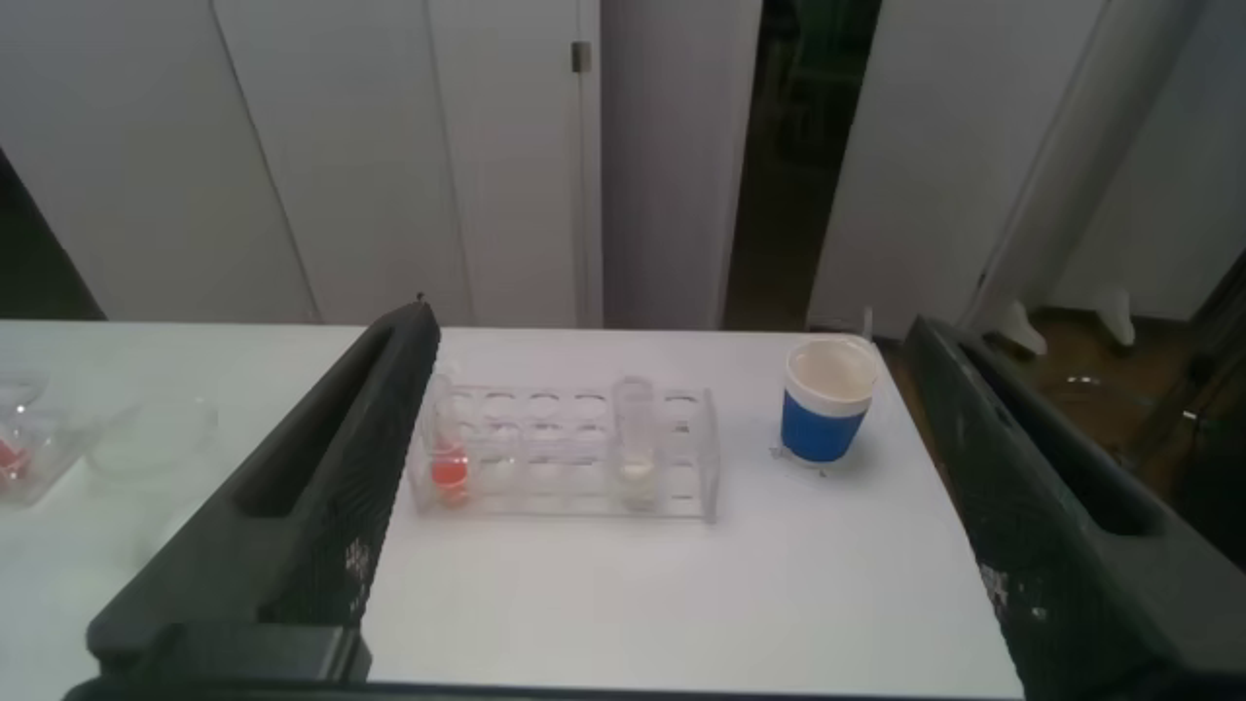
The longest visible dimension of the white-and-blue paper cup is 104 mm.
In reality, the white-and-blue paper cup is 62 mm wide.
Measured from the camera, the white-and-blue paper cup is 514 mm away.
